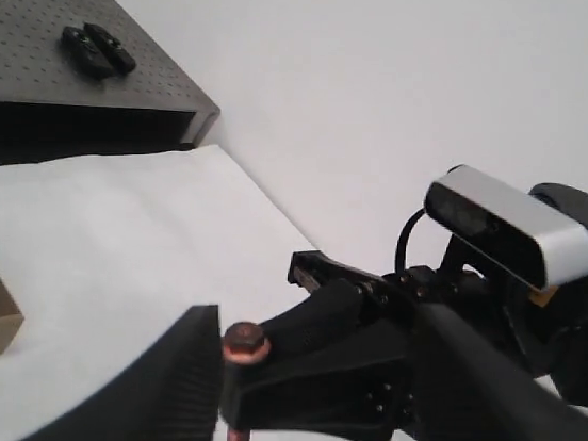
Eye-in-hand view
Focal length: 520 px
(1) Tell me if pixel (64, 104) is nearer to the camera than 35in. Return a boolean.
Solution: True
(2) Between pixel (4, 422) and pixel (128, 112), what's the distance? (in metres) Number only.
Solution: 0.461
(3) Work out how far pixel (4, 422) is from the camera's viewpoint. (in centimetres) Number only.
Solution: 41.1
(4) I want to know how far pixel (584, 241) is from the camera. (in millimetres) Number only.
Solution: 192
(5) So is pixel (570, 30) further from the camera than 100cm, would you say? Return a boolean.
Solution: False
